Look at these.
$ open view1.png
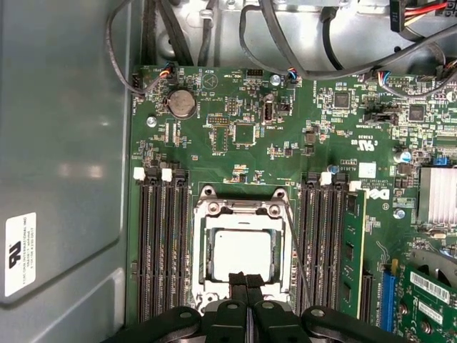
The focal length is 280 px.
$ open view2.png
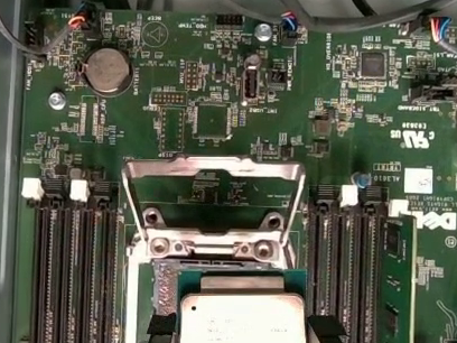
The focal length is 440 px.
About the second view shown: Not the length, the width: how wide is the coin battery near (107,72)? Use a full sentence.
In reality, the coin battery near (107,72) is 2.3 centimetres wide.
